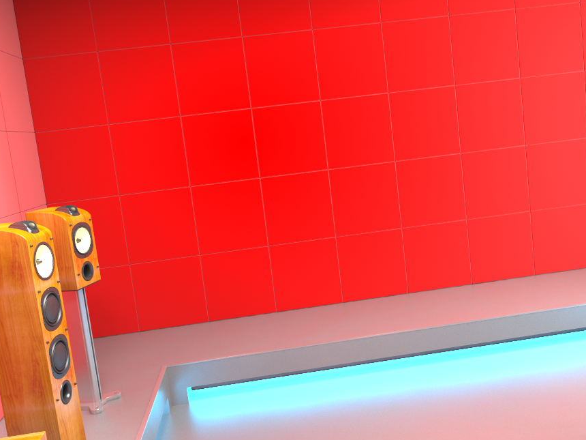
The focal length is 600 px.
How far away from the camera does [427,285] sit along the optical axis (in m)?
4.56

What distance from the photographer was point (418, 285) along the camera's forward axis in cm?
455

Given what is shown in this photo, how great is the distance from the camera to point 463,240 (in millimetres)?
4535

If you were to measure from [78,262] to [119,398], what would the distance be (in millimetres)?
780

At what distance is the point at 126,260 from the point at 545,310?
2855 millimetres

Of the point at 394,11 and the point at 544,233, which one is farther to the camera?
the point at 544,233

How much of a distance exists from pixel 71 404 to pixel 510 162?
11.1 ft

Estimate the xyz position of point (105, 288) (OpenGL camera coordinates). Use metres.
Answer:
(-1.34, -0.49, -4.37)

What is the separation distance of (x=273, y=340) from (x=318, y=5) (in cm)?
233

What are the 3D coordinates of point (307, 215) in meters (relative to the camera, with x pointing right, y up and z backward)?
(0.11, 0.03, -4.42)

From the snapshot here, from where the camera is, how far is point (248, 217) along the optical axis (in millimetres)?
4386

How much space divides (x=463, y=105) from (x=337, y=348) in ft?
6.63

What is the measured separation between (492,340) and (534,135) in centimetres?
164

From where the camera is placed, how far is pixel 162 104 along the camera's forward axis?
13.9ft

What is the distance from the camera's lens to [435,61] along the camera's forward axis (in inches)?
171

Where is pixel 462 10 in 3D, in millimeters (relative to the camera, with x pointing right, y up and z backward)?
(1227, 1516, -4314)

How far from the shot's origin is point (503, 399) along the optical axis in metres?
3.24

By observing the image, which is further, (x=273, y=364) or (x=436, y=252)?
(x=436, y=252)

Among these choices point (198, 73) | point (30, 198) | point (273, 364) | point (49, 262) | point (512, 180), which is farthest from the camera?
point (512, 180)

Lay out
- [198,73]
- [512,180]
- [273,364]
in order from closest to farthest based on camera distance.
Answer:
[273,364]
[198,73]
[512,180]

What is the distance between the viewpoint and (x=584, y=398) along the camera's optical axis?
3132 millimetres

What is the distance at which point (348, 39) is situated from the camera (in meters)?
4.28

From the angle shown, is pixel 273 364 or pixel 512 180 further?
pixel 512 180
